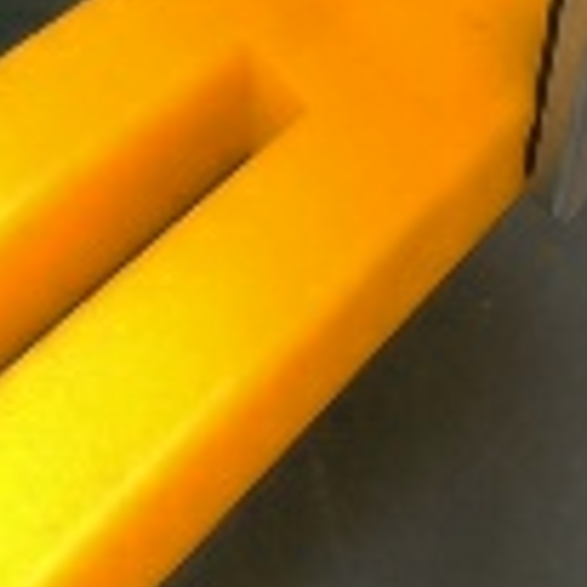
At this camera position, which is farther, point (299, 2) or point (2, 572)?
point (299, 2)

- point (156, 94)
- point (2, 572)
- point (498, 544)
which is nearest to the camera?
point (2, 572)

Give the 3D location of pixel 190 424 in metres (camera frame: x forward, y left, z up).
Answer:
(0.097, 0.011, -0.010)

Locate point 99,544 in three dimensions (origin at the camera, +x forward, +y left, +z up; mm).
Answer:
(94, 19, -19)

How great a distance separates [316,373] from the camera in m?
0.107

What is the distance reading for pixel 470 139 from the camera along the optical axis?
11.4 cm

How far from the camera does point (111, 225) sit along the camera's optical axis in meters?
0.118

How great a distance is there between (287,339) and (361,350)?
0.013 meters

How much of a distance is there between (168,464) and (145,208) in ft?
0.108

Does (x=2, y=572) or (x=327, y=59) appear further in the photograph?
(x=327, y=59)

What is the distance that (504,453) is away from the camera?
170 millimetres

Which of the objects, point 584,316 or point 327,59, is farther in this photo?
point 584,316

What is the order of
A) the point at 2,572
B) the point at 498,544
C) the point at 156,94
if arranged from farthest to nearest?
the point at 498,544 > the point at 156,94 > the point at 2,572

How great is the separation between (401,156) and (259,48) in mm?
23

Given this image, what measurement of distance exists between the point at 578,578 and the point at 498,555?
1.4 centimetres

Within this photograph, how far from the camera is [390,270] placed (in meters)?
0.109

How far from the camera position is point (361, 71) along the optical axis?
0.387 feet

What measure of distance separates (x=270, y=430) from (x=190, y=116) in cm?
3.4

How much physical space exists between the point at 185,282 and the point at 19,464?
0.89 inches

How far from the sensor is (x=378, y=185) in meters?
0.110

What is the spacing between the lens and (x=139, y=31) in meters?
0.120

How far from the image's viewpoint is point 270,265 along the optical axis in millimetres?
105

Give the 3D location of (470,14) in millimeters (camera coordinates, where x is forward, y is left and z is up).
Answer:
(123, -25, 30)
